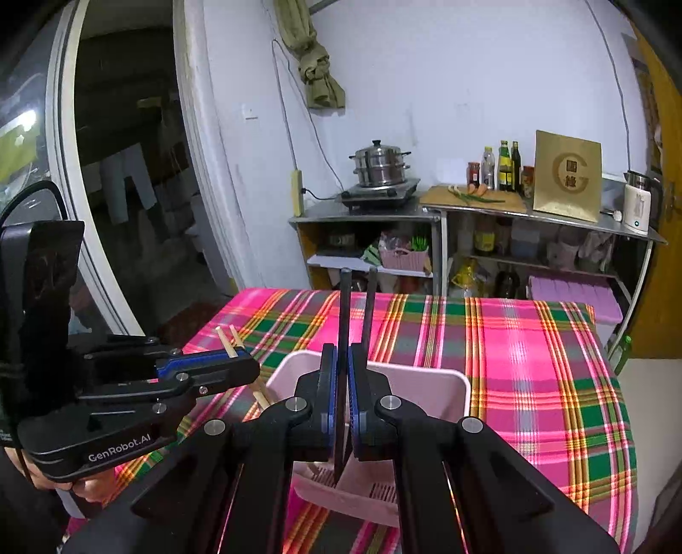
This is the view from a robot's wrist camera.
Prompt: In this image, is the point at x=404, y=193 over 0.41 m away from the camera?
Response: Yes

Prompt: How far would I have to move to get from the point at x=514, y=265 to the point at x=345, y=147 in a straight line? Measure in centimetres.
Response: Approximately 119.4 cm.

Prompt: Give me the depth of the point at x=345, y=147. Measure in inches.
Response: Looks like 56.4 in.

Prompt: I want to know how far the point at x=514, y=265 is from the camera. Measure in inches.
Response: It's roughly 46.7 in from the lens.

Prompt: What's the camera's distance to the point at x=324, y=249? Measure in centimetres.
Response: I'd say 143.7 cm.

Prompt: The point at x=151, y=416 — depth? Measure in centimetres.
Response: It's 7.8 cm away.

